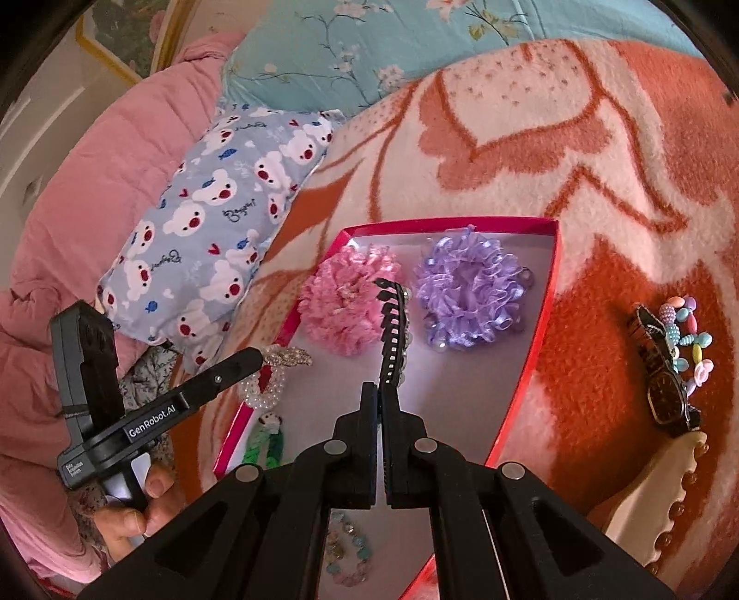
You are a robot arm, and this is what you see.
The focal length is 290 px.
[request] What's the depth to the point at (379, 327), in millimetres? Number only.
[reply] 195
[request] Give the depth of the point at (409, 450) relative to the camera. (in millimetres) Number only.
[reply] 79
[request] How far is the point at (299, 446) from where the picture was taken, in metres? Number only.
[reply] 0.208
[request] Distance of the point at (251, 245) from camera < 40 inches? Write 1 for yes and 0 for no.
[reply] 1
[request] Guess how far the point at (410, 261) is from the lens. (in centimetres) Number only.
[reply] 22.8
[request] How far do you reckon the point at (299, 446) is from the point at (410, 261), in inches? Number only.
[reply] 6.9
